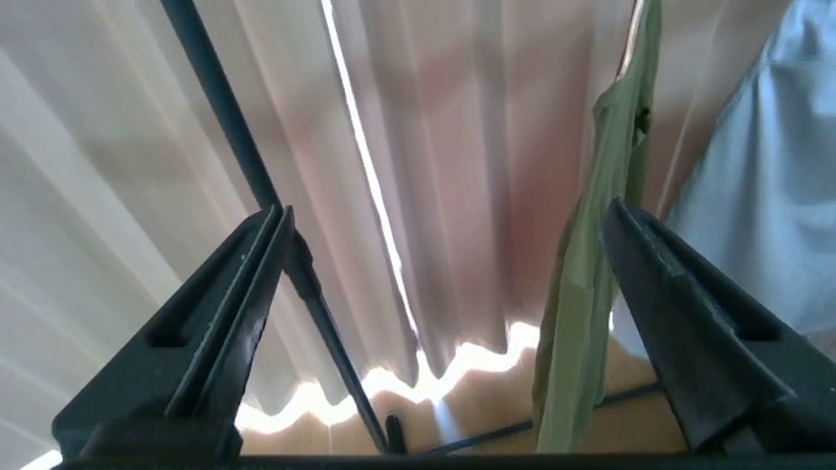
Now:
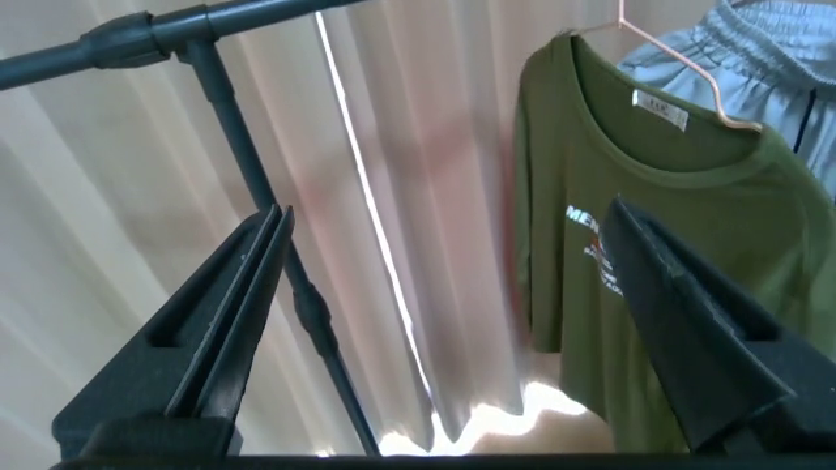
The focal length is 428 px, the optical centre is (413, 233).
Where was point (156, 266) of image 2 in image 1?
[127, 198]
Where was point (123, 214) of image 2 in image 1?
[86, 140]
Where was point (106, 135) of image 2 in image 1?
[55, 45]
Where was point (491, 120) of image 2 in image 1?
[496, 47]
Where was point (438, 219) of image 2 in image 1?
[432, 156]
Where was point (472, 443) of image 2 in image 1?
[456, 379]
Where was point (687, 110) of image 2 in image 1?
moved
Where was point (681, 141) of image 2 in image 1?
moved
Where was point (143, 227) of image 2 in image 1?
[109, 155]
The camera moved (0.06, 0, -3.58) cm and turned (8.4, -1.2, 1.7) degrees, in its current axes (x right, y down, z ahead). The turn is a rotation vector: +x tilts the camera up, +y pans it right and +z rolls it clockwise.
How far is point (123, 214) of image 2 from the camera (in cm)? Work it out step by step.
In image 1: (86, 140)
Lens distortion: small
Corrected for the turn = (86, 140) rotated by (-8.4, 1.2, -1.7) degrees = (104, 214)
Disparity in x = 104 - 123 = -19 px
Pixels from centre = 104 - 413 = -309 px
Depth = (focal length * move right - pixels from centre * move ahead) / disparity = (428 * 0.06 - (-309) * (-3.58)) / (-19) = (25.68 - 1106.22) / (-19) = -1080.54 / (-19) = 56.9 cm
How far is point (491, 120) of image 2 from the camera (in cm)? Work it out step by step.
In image 1: (496, 47)
Lens distortion: small
Corrected for the turn = (496, 47) rotated by (-8.4, 1.2, -1.7) degrees = (496, 115)
Disparity in x = 496 - 491 = 5 px, too small to triangulate
Depth ≈ 61.6 cm
